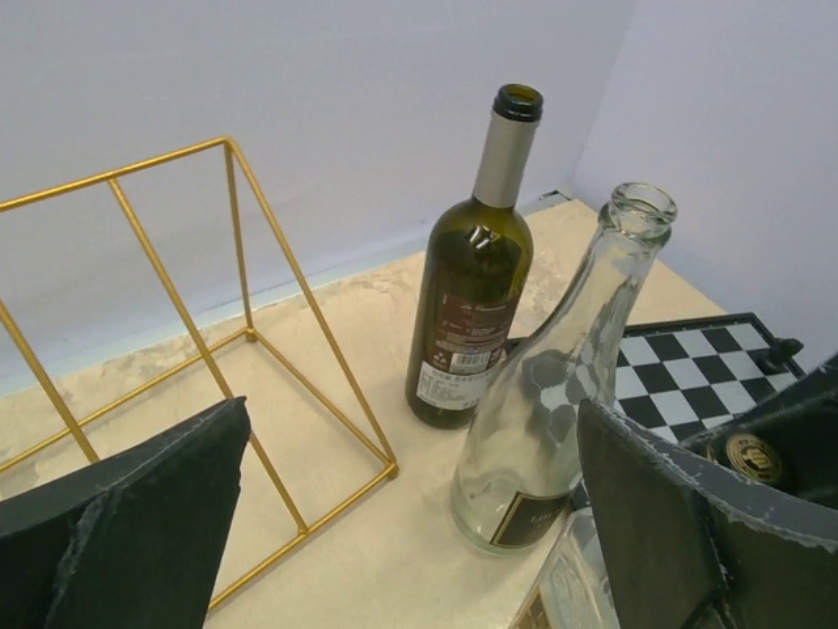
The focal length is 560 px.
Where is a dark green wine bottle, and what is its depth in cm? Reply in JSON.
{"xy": [474, 302], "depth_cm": 38.5}
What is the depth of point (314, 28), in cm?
46.4
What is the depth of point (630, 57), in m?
0.698
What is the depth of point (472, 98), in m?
0.616
